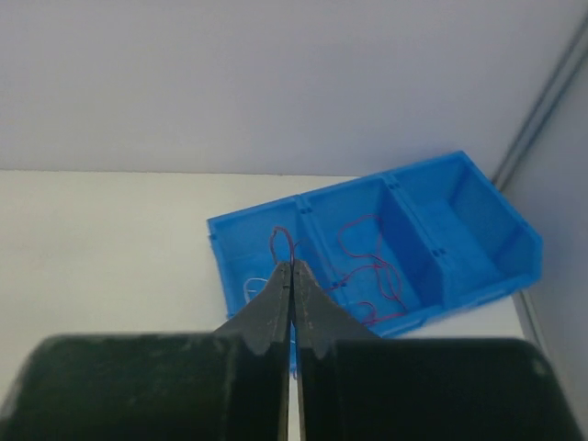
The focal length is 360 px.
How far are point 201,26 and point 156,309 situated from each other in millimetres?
449

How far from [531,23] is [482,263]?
0.37 m

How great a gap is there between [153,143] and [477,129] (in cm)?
61.8

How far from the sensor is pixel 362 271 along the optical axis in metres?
0.61

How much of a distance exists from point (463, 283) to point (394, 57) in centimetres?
37.9

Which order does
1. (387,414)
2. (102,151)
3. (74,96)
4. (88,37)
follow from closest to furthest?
(387,414) → (88,37) → (74,96) → (102,151)

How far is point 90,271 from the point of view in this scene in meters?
0.64

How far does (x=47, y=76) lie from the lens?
616mm

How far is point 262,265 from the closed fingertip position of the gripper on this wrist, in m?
0.48

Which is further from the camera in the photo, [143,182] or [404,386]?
[143,182]

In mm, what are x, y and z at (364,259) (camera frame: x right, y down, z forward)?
(120, 59, 624)

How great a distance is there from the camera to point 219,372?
0.106ft

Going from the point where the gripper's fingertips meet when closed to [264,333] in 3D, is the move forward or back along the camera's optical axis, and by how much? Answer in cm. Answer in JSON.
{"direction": "back", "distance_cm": 7.3}

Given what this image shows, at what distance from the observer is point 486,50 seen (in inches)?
20.76

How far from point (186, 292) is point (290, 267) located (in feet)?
1.69

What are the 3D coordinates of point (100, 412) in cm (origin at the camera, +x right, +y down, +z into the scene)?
(-1.6, 1.6, 3.0)

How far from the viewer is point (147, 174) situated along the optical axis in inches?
30.94

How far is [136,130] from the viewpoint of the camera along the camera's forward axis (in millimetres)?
699

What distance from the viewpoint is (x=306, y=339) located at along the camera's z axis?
0.07 metres

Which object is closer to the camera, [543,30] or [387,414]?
[387,414]

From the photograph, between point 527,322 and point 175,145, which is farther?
point 175,145

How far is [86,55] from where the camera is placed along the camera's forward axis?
579 millimetres

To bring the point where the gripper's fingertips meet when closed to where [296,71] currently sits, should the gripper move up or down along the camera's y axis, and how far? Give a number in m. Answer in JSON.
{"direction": "up", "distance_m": 0.267}

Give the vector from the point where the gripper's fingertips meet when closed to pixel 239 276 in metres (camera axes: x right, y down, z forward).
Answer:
(-0.095, 0.069, 0.467)

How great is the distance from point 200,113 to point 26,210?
431 millimetres

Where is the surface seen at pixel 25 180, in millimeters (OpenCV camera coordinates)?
(-604, -100, 794)

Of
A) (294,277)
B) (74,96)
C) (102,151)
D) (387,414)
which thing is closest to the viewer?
(387,414)
